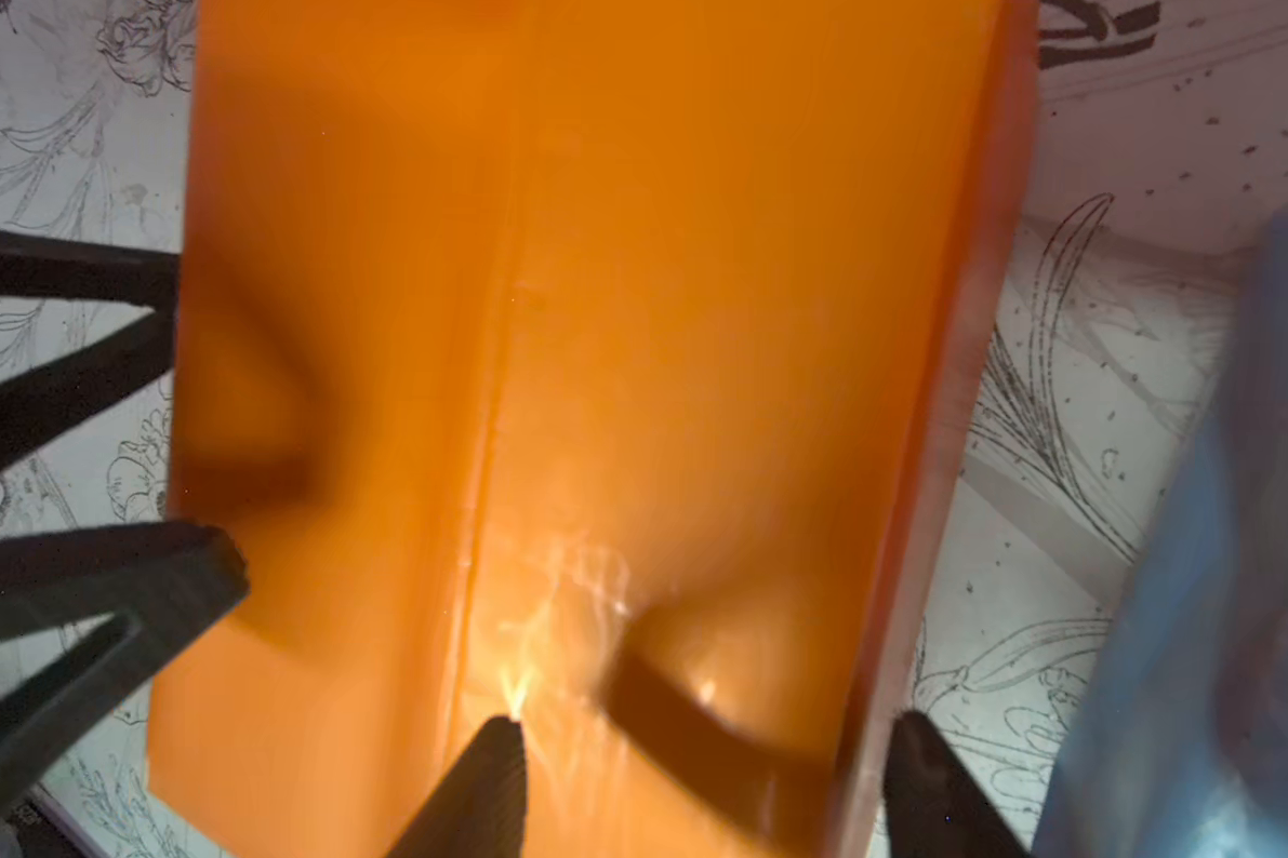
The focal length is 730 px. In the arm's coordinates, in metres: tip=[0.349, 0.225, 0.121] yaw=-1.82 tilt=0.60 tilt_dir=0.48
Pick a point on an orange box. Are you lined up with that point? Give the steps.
Orange box: pixel (614, 111)
Where the gripper would land if it went straight down: (711, 754)
Error right in the picture: about -0.014 m
Error up in the picture: about 0.080 m
Picture right, in the arm's axes = (cos(yaw), sin(yaw)) = (cos(-1.82), sin(-1.82)) = (-0.247, -0.969)
Picture up, in the arm's axes = (-sin(yaw), cos(yaw)) = (0.969, -0.247)
Move = error right * picture right + error up * picture up = -0.014 * (-0.247, -0.969) + 0.080 * (0.969, -0.247) = (0.081, -0.006) m
New position = tip + move = (0.349, 0.225) + (0.081, -0.006) = (0.430, 0.219) m
Length of the move = sqrt(0.081^2 + (-0.006)^2) = 0.081 m
Lined up (within 0.02 m)? 0.081 >= 0.02, so no
